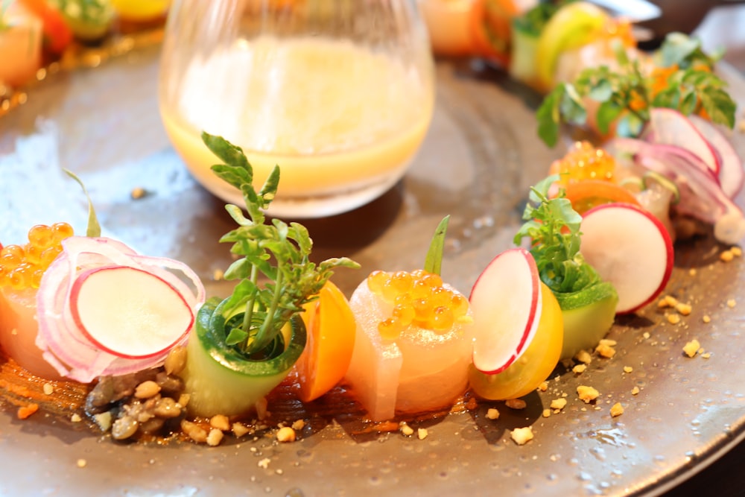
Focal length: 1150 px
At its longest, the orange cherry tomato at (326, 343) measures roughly 2.4 centimetres.
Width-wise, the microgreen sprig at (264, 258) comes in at 2.5 centimetres.
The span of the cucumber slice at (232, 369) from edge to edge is 2.6 centimetres.
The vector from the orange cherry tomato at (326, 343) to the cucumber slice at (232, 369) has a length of 2.1 centimetres.
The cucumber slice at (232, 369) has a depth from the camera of 23.2 centimetres.
